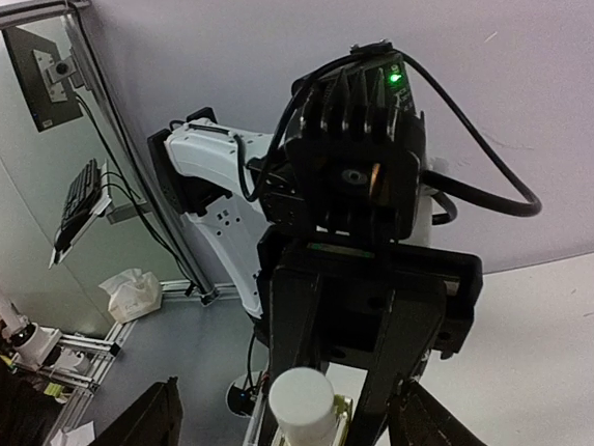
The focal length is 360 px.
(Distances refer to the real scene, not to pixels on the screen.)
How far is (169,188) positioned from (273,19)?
1.018ft

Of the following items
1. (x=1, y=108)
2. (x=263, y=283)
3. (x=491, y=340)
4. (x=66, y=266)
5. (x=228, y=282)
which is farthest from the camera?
(x=66, y=266)

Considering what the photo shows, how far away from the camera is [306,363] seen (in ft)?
0.419

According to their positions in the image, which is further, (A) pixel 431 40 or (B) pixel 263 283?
(A) pixel 431 40

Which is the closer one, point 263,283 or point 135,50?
point 263,283

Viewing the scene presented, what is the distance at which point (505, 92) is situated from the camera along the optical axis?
488 millimetres

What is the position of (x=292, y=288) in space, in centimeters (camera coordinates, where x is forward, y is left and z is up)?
(14.4, 0.2, -2.7)

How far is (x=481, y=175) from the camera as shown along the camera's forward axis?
575 mm

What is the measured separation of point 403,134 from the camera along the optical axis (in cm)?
7.8

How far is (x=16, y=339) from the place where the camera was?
77.4cm

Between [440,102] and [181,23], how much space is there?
0.451 metres

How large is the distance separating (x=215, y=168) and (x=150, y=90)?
1.225ft

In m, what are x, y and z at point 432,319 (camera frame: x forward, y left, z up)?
(0.126, -0.052, -0.037)

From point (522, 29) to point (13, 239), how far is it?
7.535 ft

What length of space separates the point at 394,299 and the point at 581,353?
1.845 feet

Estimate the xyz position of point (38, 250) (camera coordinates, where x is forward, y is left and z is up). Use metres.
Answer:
(1.571, 1.383, -0.154)

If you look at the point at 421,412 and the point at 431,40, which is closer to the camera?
the point at 421,412

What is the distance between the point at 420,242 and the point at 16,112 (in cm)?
162.5

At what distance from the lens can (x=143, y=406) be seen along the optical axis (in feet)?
0.238

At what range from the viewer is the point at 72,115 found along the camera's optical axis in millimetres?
657

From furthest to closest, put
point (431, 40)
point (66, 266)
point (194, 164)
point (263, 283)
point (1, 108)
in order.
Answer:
point (66, 266), point (1, 108), point (431, 40), point (194, 164), point (263, 283)

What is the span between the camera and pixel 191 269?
81.9cm

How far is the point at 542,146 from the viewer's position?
0.519m
